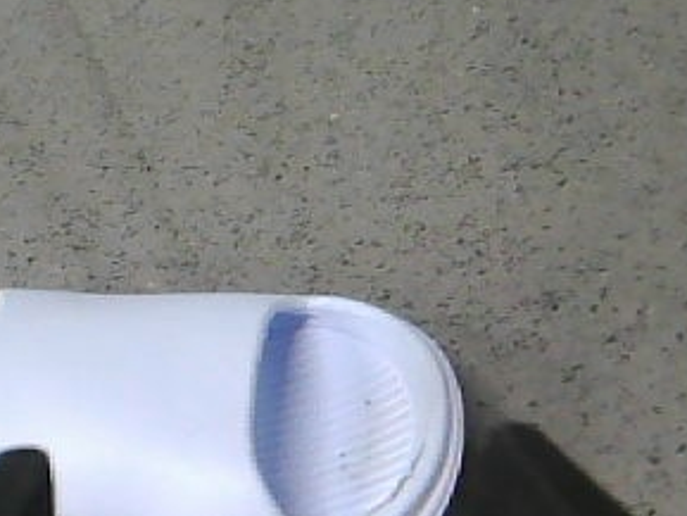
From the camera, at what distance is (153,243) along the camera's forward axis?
1.352 ft

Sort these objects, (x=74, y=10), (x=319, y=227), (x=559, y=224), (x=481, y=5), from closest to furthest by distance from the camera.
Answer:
(x=559, y=224), (x=319, y=227), (x=481, y=5), (x=74, y=10)

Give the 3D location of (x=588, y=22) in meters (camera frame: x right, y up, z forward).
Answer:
(0.090, 0.087, 0.432)

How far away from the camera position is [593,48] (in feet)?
1.38

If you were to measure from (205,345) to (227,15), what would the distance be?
9.98 inches

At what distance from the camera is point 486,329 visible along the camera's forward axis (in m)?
0.34

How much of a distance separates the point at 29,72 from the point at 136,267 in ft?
0.57

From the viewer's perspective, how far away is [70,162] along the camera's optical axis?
0.47 metres

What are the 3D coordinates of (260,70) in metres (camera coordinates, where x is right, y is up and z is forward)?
(-0.034, 0.077, 0.475)

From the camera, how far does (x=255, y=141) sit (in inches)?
17.27

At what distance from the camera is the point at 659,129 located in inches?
14.93

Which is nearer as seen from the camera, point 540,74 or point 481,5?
point 540,74

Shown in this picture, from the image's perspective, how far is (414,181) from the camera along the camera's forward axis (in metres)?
0.40

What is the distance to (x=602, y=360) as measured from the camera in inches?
12.56

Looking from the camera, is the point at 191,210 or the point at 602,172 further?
the point at 191,210

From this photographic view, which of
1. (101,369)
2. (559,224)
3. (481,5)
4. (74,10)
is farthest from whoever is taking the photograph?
(74,10)

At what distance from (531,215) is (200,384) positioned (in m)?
0.13

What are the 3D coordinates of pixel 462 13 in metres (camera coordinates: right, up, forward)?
(0.047, 0.097, 0.461)

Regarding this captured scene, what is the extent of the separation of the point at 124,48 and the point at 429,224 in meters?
0.21

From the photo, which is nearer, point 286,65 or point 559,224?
point 559,224

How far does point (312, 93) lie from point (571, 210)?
130 millimetres

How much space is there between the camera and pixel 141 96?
487 millimetres

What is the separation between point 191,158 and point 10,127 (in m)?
0.10
